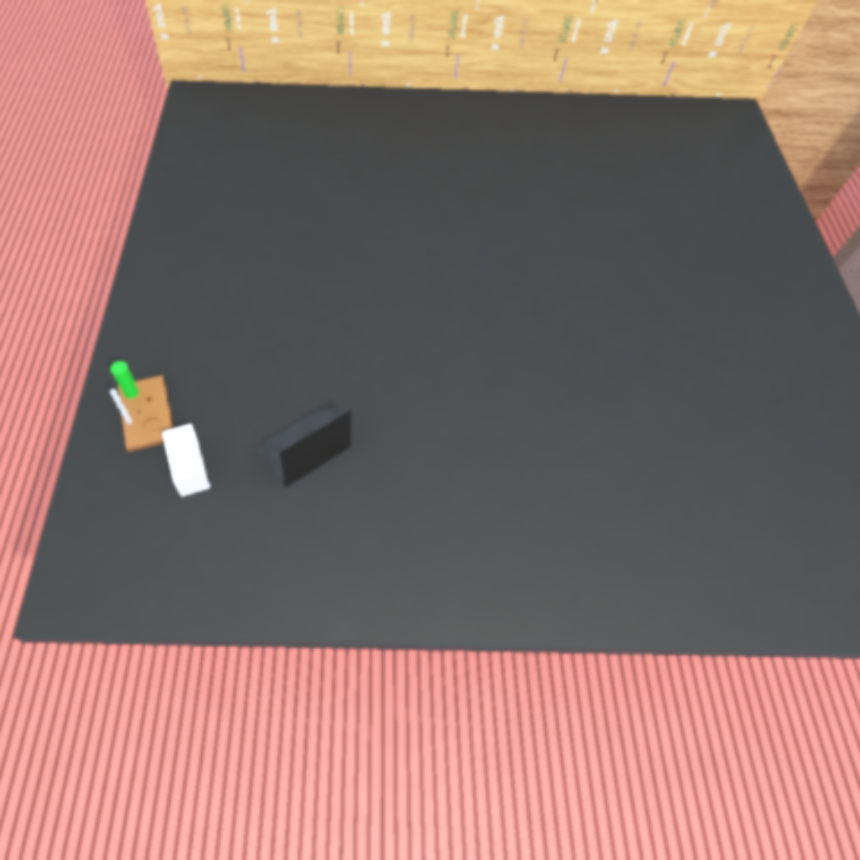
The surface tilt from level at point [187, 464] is 0°.
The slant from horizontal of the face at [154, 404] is 2°.
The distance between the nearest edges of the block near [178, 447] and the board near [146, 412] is 0.9 centimeters.
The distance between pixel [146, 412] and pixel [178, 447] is 9.3 centimeters.
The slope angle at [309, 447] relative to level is 89°.
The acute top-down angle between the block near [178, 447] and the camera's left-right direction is 68°.
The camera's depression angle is 58°.
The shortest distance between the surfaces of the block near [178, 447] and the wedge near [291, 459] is 6.9 centimeters.
